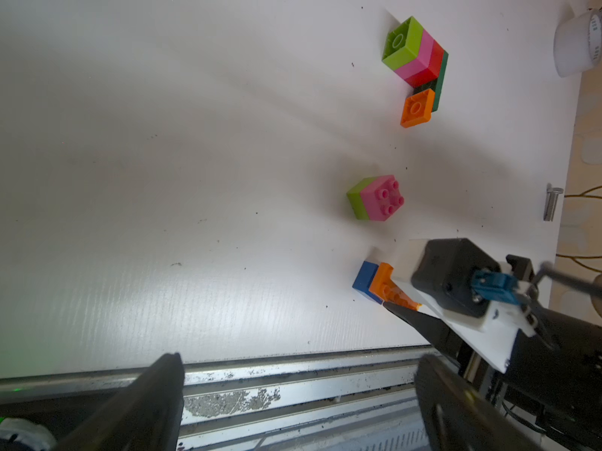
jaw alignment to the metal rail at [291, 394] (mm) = left 7; down 157
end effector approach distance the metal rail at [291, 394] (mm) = 84
